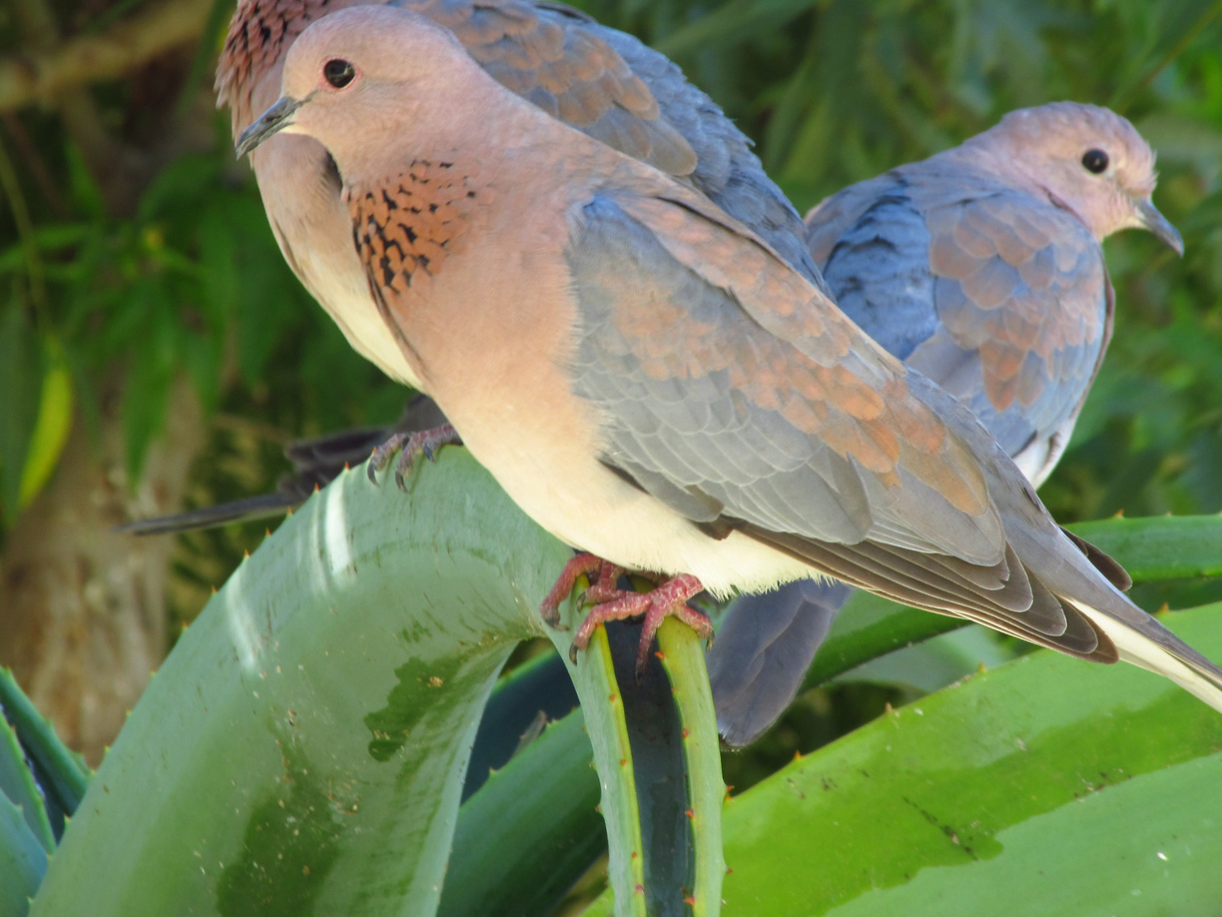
The estimated depth of the laughing dove at 964,324 from the camera is 0.521 m.
The z-distance from the camera to the surface at 804,336 is 0.370 m.
From the viewpoint of this photo, the surface at 817,646 is 0.399 m away.
In this image, the depth of the surface at 1019,348 is roughly 0.527 m.
